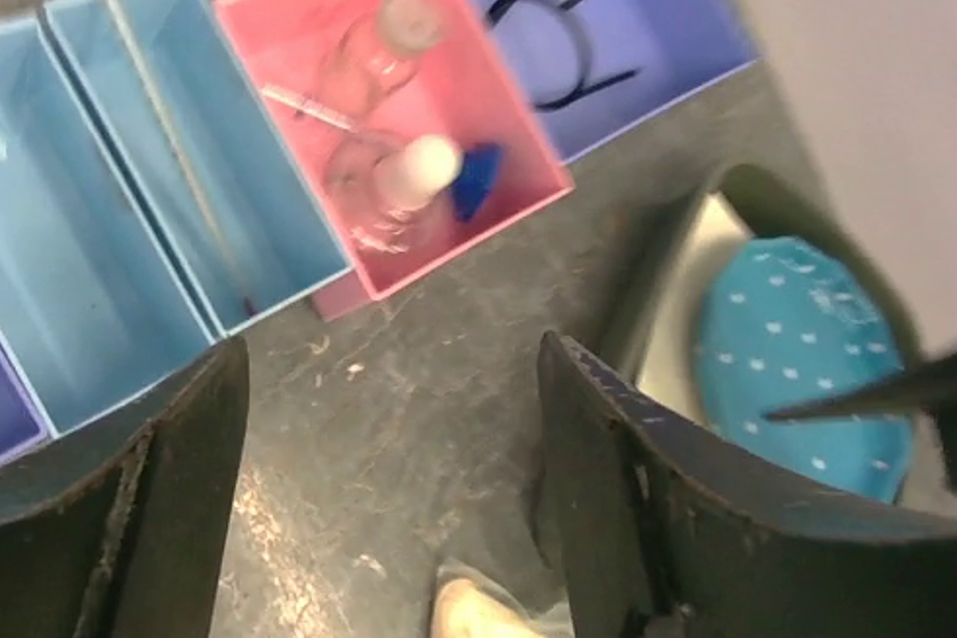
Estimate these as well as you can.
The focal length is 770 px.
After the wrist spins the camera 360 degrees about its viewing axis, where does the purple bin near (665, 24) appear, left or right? Right
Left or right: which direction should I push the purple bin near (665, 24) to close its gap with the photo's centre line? Left
